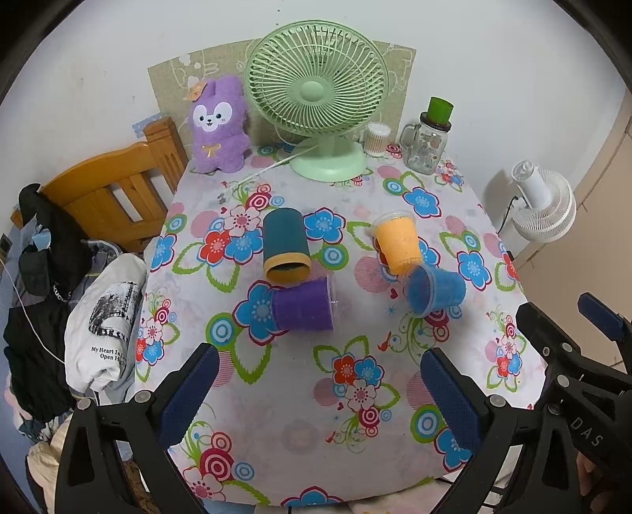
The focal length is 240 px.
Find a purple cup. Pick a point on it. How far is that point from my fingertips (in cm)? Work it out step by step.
Where the fingertips would meet: pixel (317, 339), depth ≈ 13.1 cm
Purple cup: pixel (303, 305), depth ≈ 28.3 cm
Forward = object depth − fingertip depth = 28.3 − 13.1 = 15.2 cm
Right of the fingertips ≈ -1.7 cm
Down from the fingertips ≈ -0.1 cm
Total distance = √(forward² + right² + down²) = √(15.2² + (-1.7)² + (-0.1)²) = 15.3 cm
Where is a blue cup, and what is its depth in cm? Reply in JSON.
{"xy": [435, 290], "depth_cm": 28.6}
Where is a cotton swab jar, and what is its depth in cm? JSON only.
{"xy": [377, 138], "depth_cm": 48.8}
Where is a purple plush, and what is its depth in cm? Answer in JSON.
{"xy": [219, 127], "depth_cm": 40.2}
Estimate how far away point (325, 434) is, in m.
0.262
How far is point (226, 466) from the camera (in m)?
0.230
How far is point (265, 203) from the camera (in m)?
0.445
